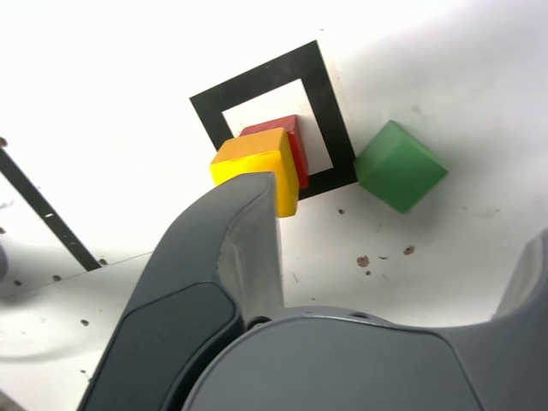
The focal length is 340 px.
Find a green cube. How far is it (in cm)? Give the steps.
Pixel: (398, 170)
Edges: (368, 145), (425, 193)
Size in the image = √((425 − 368)² + (193 − 145)²) = 75 px
True size ≈ 5.1 cm
Distance from the camera = focal length × true size ÷ size in the image = 340 × 5.1 ÷ 75 = 23.1 cm
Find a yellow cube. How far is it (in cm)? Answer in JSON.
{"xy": [265, 150], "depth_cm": 17.5}
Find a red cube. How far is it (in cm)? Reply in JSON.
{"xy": [294, 130], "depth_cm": 20.9}
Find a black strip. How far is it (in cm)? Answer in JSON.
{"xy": [50, 220], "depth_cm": 31.3}
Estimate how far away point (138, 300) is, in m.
0.075
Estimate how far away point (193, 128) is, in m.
0.254
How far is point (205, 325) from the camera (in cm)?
6.7
